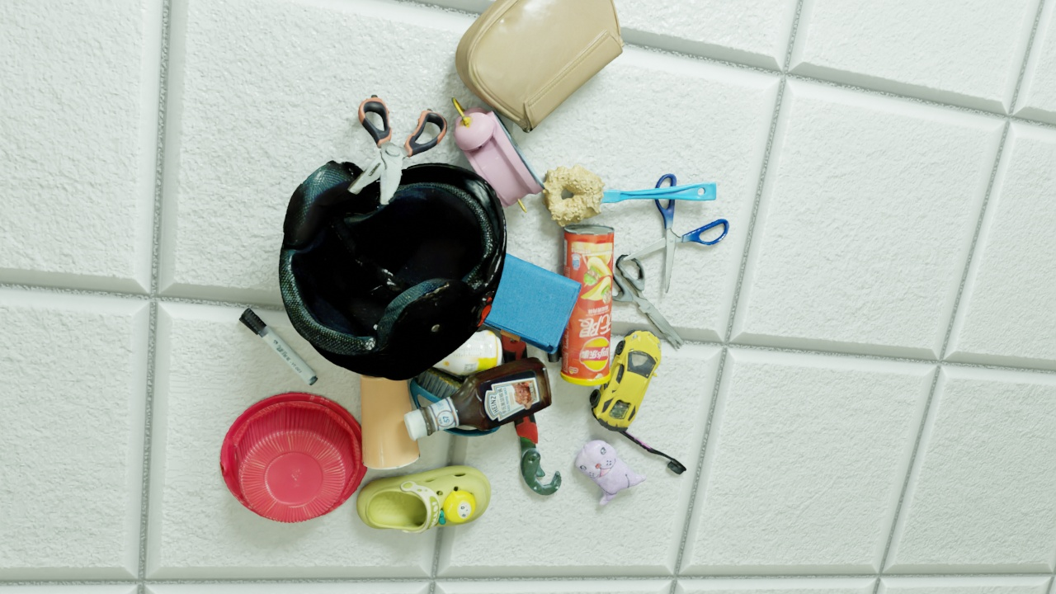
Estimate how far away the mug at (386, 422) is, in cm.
101.6
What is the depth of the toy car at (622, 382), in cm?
110.5
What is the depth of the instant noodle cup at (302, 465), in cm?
100.7
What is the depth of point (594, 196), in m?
1.005
